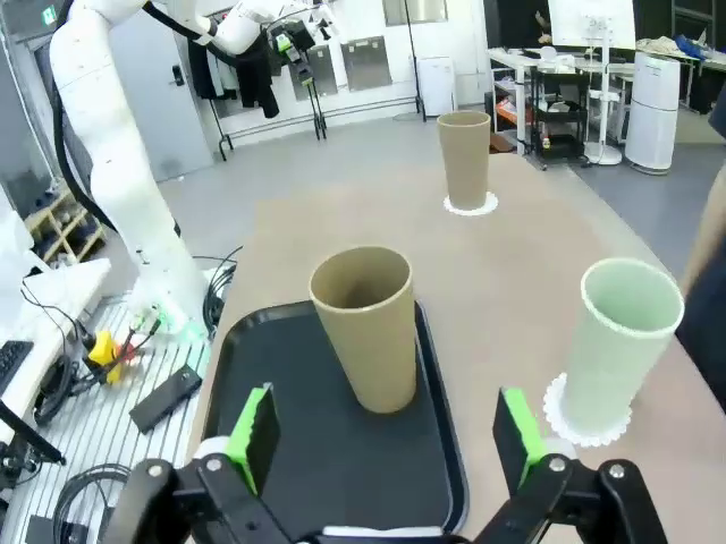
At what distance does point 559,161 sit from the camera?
2.654 meters

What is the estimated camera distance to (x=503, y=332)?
464 millimetres

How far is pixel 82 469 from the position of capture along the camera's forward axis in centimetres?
54.5

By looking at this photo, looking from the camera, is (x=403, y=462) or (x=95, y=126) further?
(x=95, y=126)

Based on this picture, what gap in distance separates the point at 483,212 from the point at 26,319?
1.164 meters

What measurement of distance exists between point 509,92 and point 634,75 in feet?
3.315

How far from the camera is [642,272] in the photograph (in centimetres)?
27.9

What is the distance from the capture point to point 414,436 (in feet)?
1.239

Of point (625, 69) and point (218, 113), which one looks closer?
point (625, 69)

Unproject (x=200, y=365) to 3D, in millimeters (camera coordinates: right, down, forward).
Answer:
(-310, 151, 714)

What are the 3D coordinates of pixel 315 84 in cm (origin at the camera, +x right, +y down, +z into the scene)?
(-48.7, -200.4, 369.4)

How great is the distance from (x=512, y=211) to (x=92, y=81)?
0.740 metres

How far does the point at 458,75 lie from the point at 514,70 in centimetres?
93.3

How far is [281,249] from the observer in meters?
0.687

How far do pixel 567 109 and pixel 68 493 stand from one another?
10.588ft

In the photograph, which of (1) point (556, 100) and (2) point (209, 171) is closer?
(1) point (556, 100)

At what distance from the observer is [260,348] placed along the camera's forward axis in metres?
0.510

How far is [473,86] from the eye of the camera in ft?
12.479

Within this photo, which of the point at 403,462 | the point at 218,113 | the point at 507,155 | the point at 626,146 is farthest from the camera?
the point at 218,113

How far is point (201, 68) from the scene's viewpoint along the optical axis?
10.561ft

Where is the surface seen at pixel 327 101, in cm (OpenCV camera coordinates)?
(-38.1, -186.6, 382.3)

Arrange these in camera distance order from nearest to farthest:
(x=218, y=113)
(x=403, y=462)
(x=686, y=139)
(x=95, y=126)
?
1. (x=403, y=462)
2. (x=95, y=126)
3. (x=686, y=139)
4. (x=218, y=113)

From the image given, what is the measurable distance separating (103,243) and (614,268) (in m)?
3.644
